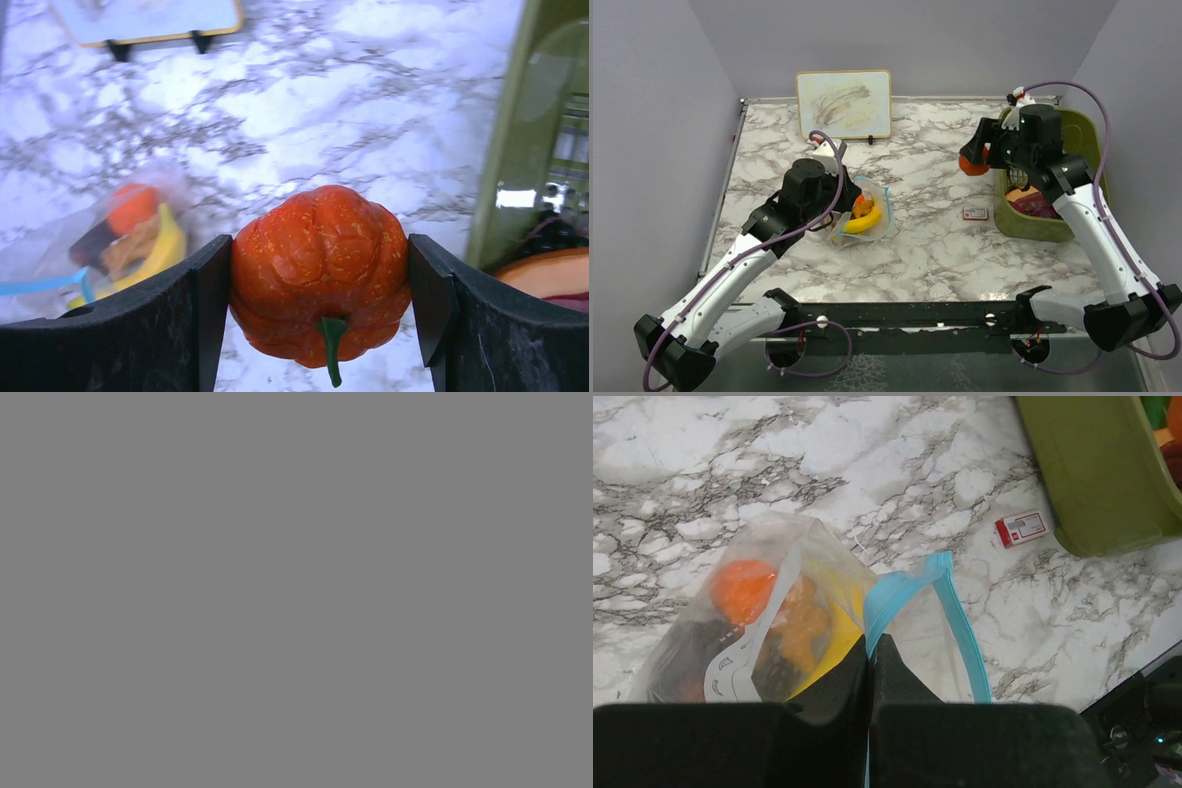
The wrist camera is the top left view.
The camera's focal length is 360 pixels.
Find the true width of the orange toy pumpkin at pixel (320,274).
a) 6.3 cm b) 3.6 cm
Answer:
a)
From the camera, how far is the orange toy pumpkin at pixel (320,274)?
a) 7.5 cm b) 11.3 cm
Answer:
b)
